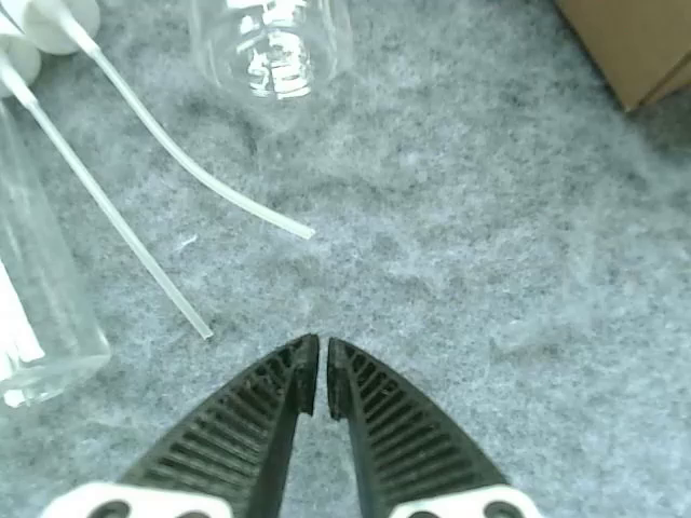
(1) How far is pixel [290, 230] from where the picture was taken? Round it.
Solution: 14 centimeters or so.
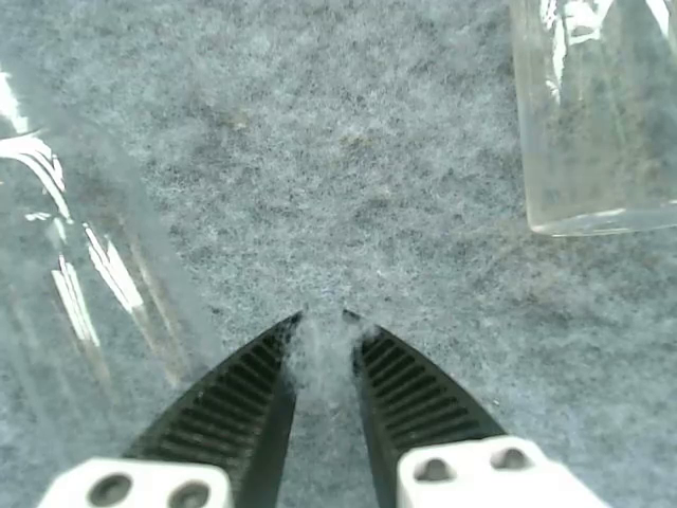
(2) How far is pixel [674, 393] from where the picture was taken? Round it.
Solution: 13 centimeters or so.
